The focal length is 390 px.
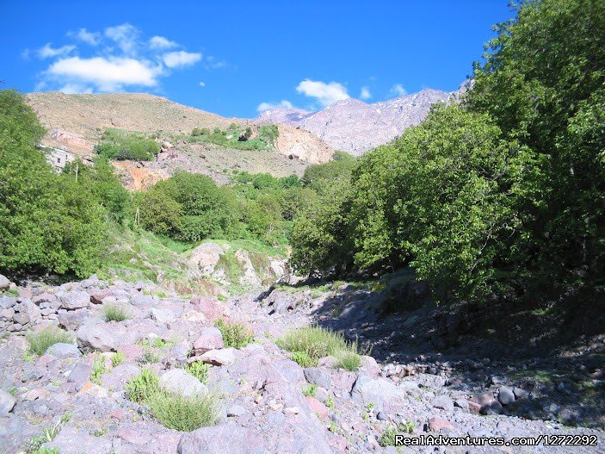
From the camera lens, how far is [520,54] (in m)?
13.1

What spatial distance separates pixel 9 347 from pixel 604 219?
14.6 m

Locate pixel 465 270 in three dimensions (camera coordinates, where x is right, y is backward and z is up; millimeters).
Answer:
(4468, -10711, -1206)

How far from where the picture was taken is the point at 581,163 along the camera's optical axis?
9.64 metres

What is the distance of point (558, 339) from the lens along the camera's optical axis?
396 inches

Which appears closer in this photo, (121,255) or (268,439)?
(268,439)

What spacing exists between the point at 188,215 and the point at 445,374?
152ft

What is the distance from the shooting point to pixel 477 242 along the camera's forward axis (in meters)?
10.5

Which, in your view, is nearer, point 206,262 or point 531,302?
point 531,302

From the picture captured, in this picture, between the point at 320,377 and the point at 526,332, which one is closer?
the point at 320,377

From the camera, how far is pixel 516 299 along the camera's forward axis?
482 inches

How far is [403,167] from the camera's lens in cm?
1750

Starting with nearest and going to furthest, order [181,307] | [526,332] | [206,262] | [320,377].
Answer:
[320,377] → [526,332] → [181,307] → [206,262]

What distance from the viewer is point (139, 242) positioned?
37.9 metres

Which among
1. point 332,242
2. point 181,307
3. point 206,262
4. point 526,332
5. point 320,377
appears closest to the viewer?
point 320,377

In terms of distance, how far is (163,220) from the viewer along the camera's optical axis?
49.6 meters

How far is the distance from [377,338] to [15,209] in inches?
671

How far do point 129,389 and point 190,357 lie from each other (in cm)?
187

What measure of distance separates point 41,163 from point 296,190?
54651 millimetres

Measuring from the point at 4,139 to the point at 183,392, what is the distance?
66.8 ft

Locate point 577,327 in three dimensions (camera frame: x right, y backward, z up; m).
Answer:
(6.99, -9.93, -2.56)

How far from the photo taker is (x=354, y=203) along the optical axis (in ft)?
81.8

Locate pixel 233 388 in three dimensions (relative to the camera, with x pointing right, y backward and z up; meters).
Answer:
(-1.27, -7.21, -2.98)
